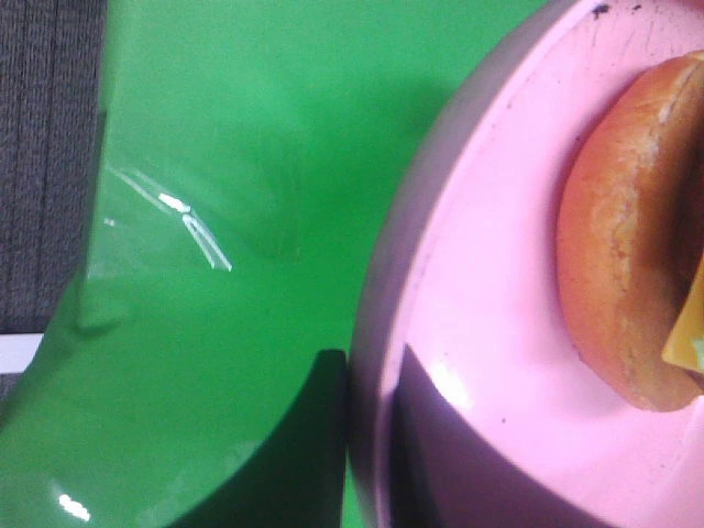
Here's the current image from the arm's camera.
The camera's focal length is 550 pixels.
The distance from the camera to the spot at x=285, y=72 is 22 cm.
A string stretched from the spot at x=98, y=416 to the spot at x=563, y=184 would measure 19 cm.
Depth-wise, the spot at x=133, y=20 exceeds the spot at x=685, y=340 by 6 cm.
Looking through the camera, the spot at x=98, y=416 is about 22 cm away.
Of the two, the spot at x=340, y=212 and the spot at x=571, y=131, the farther is the spot at x=340, y=212.
Measured from the camera, the spot at x=563, y=184 is 14 cm away.
